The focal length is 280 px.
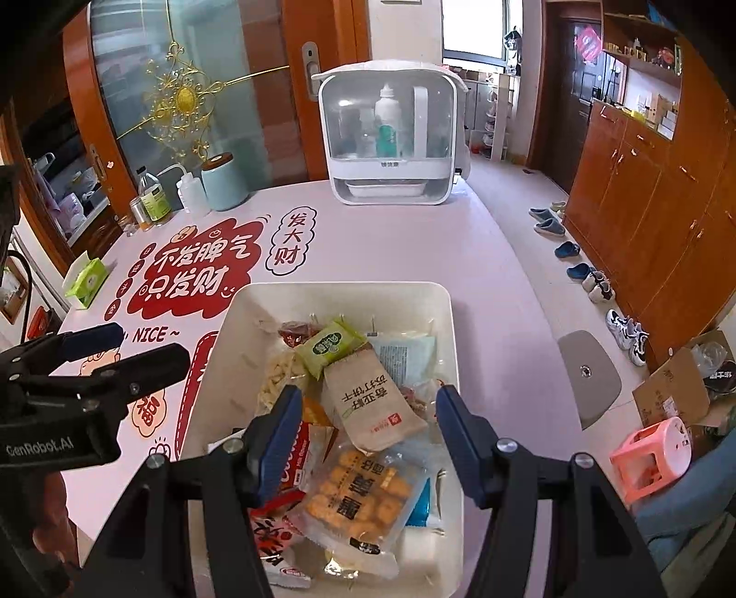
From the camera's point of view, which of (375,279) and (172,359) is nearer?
(172,359)

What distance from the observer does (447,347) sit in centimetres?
27.0

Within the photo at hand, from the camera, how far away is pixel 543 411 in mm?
277

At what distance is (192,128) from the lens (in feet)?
1.712

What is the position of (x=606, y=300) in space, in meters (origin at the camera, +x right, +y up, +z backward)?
(1.426, 0.100, -1.232)

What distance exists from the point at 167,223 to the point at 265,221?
0.386 meters

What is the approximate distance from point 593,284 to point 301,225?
1.631 m

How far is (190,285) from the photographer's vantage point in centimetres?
45.6

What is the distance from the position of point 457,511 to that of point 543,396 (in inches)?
7.75

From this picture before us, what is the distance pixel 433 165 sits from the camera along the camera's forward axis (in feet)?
1.519

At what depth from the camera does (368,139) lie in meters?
0.463

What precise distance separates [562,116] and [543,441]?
123.75 inches

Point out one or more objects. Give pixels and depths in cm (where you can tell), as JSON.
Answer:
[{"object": "brown cracker packet", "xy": [364, 414], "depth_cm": 22.9}, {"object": "pink stool", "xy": [653, 456]}, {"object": "white bin", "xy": [221, 368], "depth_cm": 27.0}]

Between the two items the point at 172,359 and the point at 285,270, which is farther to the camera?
the point at 285,270

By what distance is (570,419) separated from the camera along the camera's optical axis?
26.3 centimetres

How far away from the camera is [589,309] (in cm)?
122.4

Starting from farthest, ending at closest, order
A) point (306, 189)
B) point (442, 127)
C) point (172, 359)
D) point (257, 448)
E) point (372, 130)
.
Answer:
point (306, 189) > point (372, 130) > point (442, 127) > point (172, 359) > point (257, 448)

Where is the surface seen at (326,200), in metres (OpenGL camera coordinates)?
(-0.095, 0.261, -0.590)
